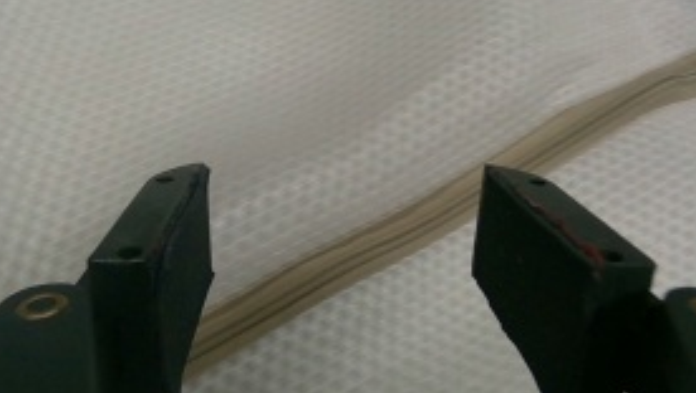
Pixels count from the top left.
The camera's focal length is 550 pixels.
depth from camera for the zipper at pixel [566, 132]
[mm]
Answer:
Estimated at 176mm.
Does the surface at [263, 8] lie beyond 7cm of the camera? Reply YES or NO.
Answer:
YES
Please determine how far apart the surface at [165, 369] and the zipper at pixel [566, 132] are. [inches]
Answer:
The distance is about 6in.
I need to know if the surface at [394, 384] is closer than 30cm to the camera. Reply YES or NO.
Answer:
YES
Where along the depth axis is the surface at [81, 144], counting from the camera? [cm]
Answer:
Approximately 14cm.
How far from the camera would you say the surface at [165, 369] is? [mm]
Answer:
I'd say 70mm.
